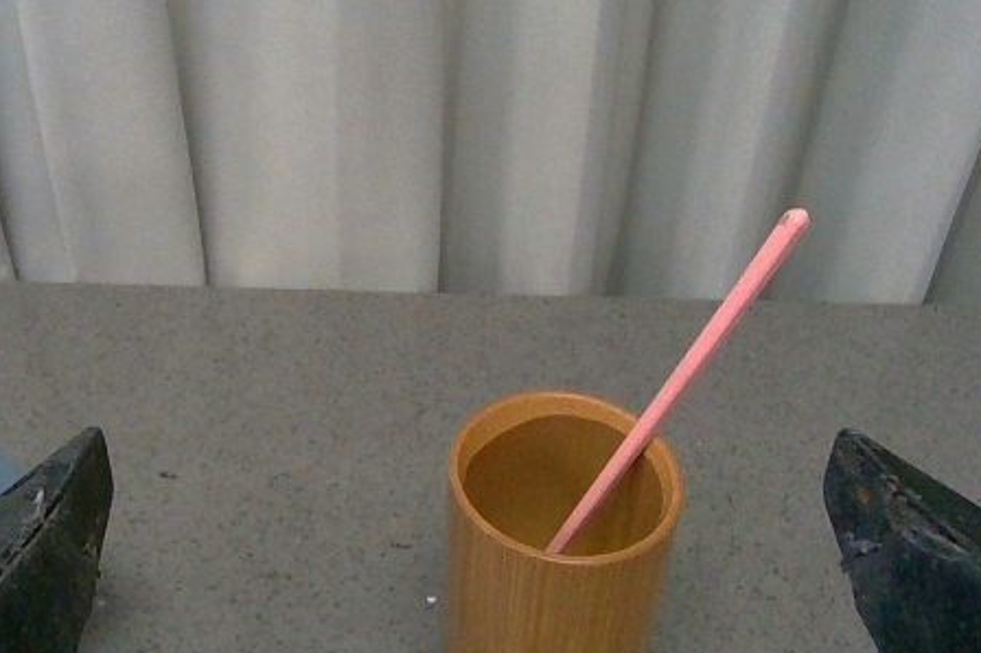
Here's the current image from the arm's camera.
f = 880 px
- gripper lateral delta to the cup near x=546, y=634: 5 cm to the right
- the cup near x=546, y=634 forward offset from the jaw tips along the gripper's axis: 12 cm
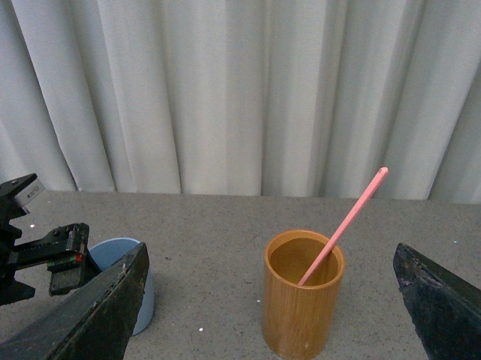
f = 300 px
- gripper lateral delta to the cup near x=297, y=311: 5 cm to the right
- the cup near x=297, y=311 forward offset from the jaw tips along the gripper's axis: 12 cm
